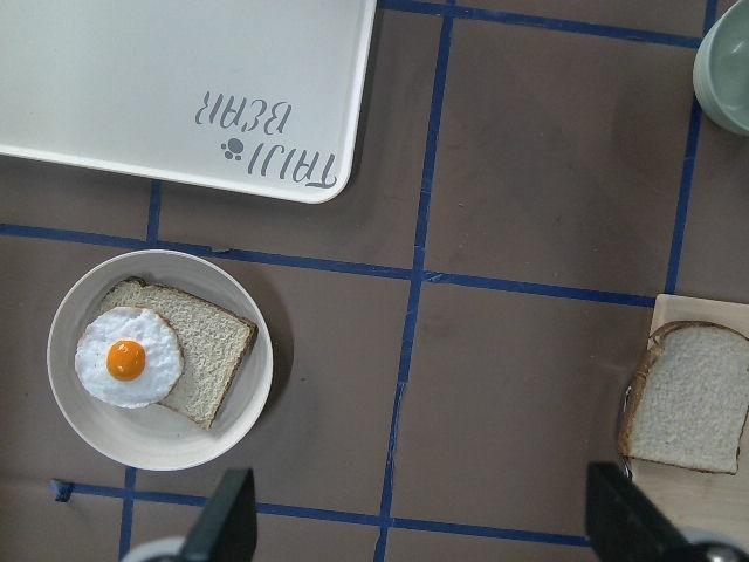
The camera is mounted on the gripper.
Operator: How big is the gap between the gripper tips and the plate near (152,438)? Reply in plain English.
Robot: Around 16.7 inches to the plate near (152,438).
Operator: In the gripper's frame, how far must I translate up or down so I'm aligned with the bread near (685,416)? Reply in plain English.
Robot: The gripper's vertical error to the bread near (685,416), expressed in its own frame, is 4.1 inches down.
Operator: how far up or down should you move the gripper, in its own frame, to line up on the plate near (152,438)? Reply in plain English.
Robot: The TCP, moving up or down in the gripper's own frame to center on the plate near (152,438), needs to go 5.0 inches down.
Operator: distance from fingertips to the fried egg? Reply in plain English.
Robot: About 15.3 inches from the fried egg.
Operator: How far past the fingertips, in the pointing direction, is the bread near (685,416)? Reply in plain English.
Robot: About 13.1 inches, forward only.
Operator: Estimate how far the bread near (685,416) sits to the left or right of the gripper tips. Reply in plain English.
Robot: Roughly 10.7 inches to the right for the bread near (685,416).
